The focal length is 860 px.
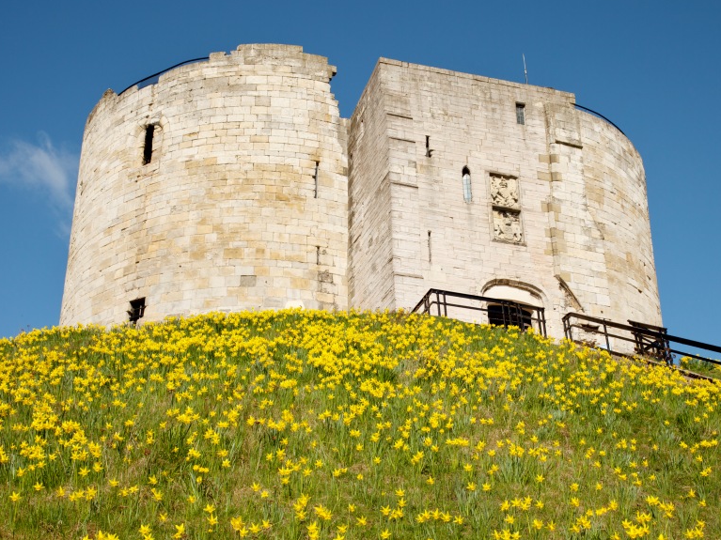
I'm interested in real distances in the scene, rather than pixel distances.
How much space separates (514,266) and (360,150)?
5.00 metres

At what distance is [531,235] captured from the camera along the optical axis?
2011 centimetres

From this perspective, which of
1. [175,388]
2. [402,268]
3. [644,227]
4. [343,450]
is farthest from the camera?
[644,227]

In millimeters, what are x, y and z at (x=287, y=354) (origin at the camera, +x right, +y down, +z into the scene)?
(-1039, 1199, 12182)

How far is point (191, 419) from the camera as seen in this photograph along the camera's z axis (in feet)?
30.0

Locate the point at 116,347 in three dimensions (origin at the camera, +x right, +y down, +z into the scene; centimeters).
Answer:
(-365, 117, 1286)

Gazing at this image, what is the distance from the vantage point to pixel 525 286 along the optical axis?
63.9 ft

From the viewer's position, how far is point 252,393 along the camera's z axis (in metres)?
10.5

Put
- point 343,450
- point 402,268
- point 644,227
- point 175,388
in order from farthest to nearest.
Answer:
point 644,227
point 402,268
point 175,388
point 343,450

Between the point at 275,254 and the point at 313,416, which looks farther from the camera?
the point at 275,254

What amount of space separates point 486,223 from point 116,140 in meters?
10.3

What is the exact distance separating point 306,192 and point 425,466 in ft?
43.6

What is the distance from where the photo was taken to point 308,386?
10.8 m

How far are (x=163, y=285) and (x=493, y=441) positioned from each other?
1224 centimetres

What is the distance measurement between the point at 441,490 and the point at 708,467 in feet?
10.0

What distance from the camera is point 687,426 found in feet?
34.6

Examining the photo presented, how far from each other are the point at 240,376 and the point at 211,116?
39.7 ft

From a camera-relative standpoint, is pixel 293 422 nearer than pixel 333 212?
Yes

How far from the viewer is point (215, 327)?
1498 centimetres

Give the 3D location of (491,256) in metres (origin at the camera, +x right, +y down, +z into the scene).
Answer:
(2.97, -0.30, 19.48)

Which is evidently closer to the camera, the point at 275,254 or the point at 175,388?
the point at 175,388

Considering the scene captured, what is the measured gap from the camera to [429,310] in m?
17.5

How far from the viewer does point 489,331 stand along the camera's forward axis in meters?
15.2
